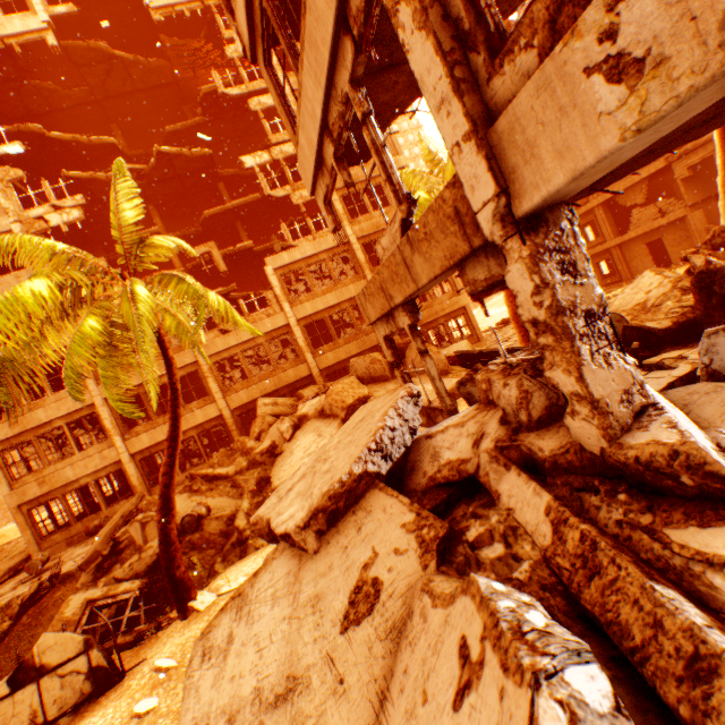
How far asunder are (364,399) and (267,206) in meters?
19.1

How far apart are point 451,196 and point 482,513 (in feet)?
10.1

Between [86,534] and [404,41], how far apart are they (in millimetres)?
21494

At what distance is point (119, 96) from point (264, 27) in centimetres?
2442

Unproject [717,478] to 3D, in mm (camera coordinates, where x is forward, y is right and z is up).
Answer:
(2277, 2231, -729)

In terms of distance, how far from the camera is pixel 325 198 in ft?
23.7

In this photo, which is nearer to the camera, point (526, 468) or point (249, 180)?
point (526, 468)

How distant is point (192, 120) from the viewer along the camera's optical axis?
2612 centimetres

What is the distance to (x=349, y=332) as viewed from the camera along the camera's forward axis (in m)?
28.1

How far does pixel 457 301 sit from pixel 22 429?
2300 cm

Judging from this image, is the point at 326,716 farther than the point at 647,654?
Yes

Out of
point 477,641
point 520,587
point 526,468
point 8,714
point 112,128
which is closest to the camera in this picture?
point 477,641

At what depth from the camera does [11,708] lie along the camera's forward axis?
4727mm

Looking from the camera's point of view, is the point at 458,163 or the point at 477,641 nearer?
the point at 477,641

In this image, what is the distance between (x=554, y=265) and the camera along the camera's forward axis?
282 centimetres

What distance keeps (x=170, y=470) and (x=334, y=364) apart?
13.2 m

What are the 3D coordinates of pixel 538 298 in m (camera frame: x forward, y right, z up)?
(2.86, 1.39, 0.50)

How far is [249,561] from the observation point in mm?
8242

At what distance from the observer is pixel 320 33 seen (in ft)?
14.4

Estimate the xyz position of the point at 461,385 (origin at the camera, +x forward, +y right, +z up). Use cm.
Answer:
(624, 171, -40)

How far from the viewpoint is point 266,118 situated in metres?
26.4

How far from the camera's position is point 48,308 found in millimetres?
6375

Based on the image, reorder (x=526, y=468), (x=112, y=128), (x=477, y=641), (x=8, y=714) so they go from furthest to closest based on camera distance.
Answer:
(x=112, y=128) → (x=8, y=714) → (x=526, y=468) → (x=477, y=641)
